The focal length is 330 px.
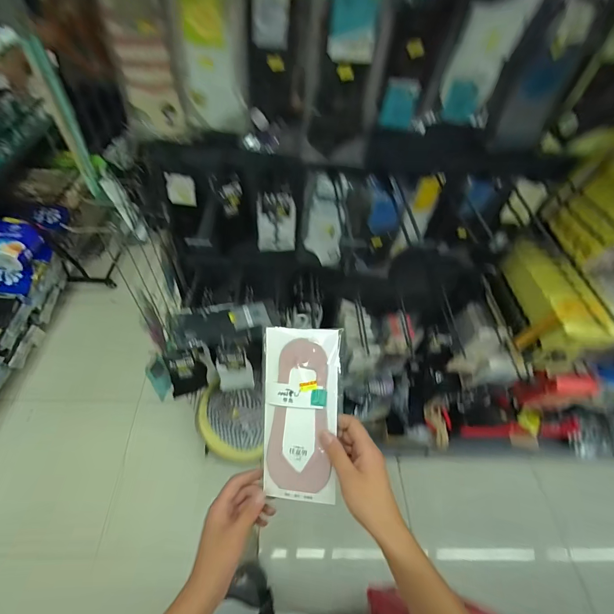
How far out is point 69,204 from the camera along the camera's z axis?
78.05 inches

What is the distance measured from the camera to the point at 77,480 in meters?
1.873

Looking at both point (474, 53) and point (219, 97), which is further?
point (474, 53)

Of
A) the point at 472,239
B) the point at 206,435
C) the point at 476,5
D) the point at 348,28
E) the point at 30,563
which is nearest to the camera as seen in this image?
the point at 348,28

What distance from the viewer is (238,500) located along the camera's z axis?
427 mm

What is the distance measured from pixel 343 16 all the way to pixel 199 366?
77.3 cm

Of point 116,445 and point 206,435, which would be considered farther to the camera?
point 116,445

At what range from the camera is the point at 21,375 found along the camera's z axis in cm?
168.6

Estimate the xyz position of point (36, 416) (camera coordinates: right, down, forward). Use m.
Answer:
(-1.497, 0.607, 1.712)

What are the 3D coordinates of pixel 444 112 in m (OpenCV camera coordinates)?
(0.265, -0.377, 0.665)

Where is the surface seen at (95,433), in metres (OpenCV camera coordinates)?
(-1.353, 0.807, 1.994)

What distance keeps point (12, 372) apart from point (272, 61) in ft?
6.307

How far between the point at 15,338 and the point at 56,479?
0.852 metres

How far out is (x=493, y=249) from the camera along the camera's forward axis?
3.135ft

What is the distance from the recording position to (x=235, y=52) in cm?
47.3

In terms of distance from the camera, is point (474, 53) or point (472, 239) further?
point (472, 239)

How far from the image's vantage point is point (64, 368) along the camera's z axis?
1905mm

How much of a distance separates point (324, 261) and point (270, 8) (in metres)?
0.549

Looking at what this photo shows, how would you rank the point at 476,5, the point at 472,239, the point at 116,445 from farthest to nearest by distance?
1. the point at 116,445
2. the point at 472,239
3. the point at 476,5

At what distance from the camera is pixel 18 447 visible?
1.617 m

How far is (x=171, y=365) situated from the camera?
2.701 ft

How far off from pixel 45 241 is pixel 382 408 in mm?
2031

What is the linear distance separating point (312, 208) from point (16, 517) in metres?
2.136
